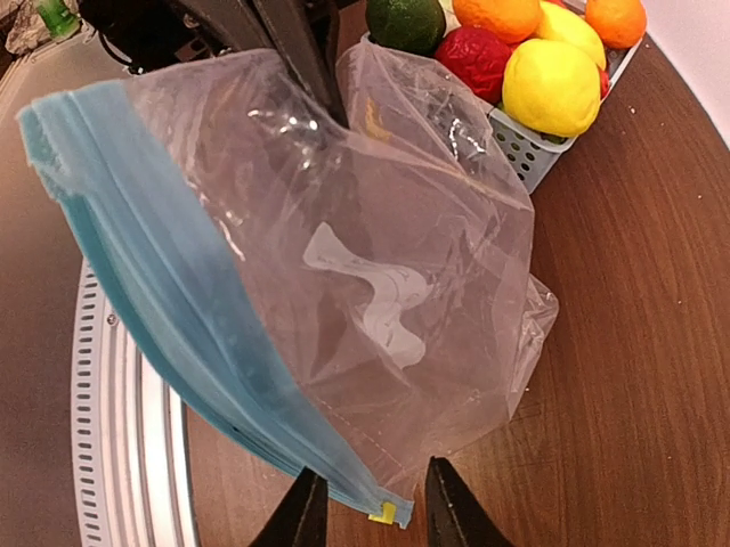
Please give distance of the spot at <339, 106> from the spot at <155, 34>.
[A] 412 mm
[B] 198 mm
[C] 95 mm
[C]
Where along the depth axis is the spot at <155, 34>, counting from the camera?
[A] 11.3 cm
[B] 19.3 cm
[A]
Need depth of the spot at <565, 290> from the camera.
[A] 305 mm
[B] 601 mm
[A]
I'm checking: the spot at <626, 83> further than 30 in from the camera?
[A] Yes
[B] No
[B]
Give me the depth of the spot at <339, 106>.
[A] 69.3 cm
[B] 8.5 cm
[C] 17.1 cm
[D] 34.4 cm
[B]
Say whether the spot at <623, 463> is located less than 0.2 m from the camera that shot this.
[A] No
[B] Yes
[A]
